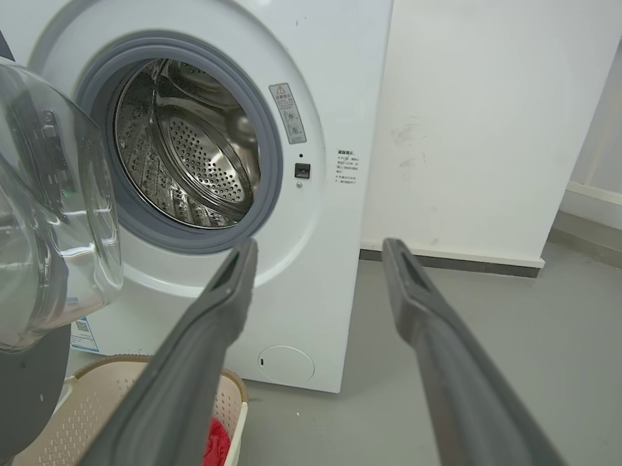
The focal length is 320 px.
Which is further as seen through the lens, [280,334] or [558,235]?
[558,235]

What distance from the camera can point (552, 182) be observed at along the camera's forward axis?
0.966 m

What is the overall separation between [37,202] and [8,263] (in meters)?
0.058

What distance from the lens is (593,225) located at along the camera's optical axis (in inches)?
54.70

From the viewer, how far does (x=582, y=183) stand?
4.486ft

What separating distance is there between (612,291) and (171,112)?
1495mm

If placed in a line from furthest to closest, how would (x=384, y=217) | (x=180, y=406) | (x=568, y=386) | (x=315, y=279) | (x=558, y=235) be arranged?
(x=558, y=235) → (x=384, y=217) → (x=568, y=386) → (x=315, y=279) → (x=180, y=406)

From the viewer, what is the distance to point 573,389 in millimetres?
707

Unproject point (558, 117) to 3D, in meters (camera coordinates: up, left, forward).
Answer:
(0.327, -0.700, 0.883)

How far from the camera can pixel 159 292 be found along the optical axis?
0.590 meters

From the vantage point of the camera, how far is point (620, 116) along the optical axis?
1.222m

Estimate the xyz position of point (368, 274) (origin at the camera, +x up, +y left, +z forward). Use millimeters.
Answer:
(-140, -191, 1085)

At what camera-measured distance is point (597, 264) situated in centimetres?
121.0

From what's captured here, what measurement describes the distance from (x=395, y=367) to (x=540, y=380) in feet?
1.103

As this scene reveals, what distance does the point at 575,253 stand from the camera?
1279mm

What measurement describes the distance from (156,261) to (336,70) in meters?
0.444

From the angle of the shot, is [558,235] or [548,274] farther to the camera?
[558,235]

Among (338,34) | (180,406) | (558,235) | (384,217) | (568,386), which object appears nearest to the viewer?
(180,406)

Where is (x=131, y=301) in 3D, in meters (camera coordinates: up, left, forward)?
(-0.131, 0.343, 0.612)

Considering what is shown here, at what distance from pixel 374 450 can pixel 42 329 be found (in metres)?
0.562

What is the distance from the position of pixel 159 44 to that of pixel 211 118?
0.408 m

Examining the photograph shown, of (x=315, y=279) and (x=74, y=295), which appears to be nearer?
(x=74, y=295)

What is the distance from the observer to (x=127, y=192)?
1.912ft
